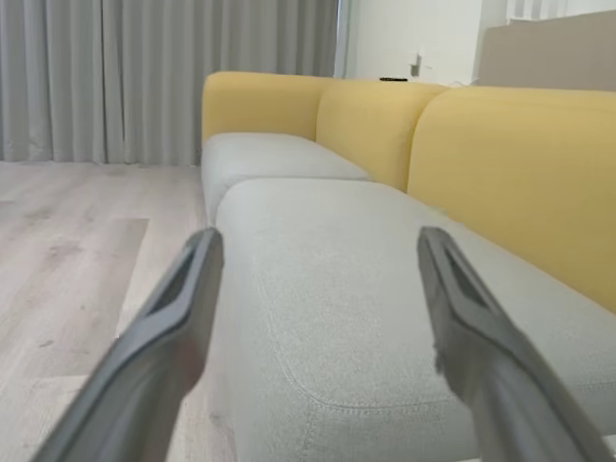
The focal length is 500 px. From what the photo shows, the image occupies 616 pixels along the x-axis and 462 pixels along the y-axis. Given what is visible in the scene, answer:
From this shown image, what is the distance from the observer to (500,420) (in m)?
0.070

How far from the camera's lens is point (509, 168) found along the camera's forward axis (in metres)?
1.103

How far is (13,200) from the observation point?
2.344 m

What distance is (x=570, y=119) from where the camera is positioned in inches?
37.55

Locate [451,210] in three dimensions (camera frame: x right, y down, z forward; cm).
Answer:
(38.7, -5.5, 135.1)

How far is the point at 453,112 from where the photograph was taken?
138.2 centimetres

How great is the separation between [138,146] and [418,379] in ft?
10.418

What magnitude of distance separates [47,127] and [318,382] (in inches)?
128.34

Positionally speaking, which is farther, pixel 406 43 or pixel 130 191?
pixel 130 191

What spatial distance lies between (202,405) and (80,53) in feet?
9.364

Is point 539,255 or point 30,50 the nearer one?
point 539,255

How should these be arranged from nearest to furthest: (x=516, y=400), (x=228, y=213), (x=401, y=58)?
(x=516, y=400)
(x=228, y=213)
(x=401, y=58)

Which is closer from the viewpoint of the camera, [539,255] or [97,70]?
[539,255]

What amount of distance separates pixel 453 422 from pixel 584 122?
0.662m

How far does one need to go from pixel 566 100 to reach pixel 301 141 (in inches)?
60.43

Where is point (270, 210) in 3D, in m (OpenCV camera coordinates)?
(-0.086, -0.047, 1.149)

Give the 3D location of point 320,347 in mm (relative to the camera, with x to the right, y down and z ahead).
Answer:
(15, 140, 612)

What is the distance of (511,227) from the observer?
42.87 inches

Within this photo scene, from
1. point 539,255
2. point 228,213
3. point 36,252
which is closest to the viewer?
point 539,255

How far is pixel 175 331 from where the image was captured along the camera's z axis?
81mm

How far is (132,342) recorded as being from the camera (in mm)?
79

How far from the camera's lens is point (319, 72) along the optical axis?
3510 mm

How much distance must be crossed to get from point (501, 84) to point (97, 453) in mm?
1806
